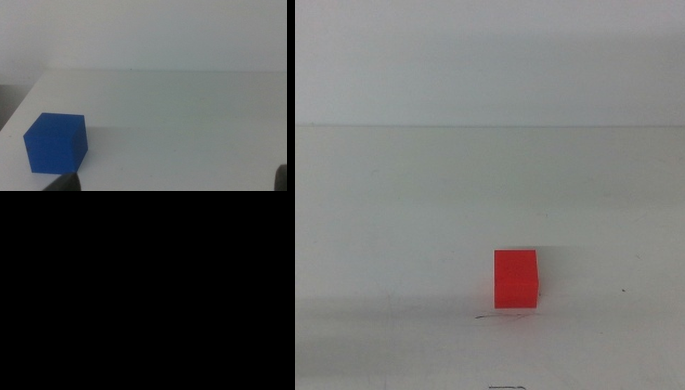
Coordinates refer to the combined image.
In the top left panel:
Operator: Give me the depth of the blue cube seen at (x=55, y=143). Tell me briefly.
Robot: 344 millimeters or so.
Operator: What's the minimum gripper opening that fits around the blue cube seen at (x=55, y=143)? Tell me briefly.
Robot: Looks like 71 millimeters.
